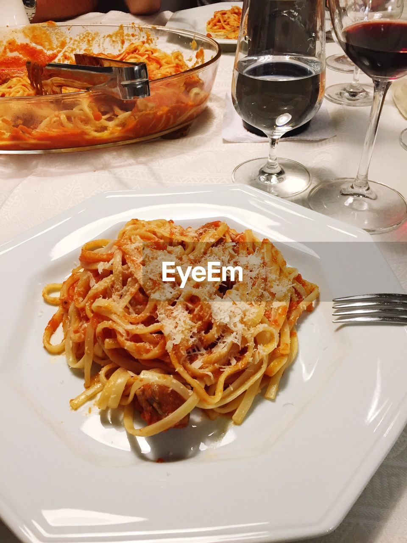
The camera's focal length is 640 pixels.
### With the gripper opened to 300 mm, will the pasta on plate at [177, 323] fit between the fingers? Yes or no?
yes

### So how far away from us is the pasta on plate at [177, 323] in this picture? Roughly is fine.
about 392 mm

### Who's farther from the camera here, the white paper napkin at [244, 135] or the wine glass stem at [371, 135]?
the white paper napkin

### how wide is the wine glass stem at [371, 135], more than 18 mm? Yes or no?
no

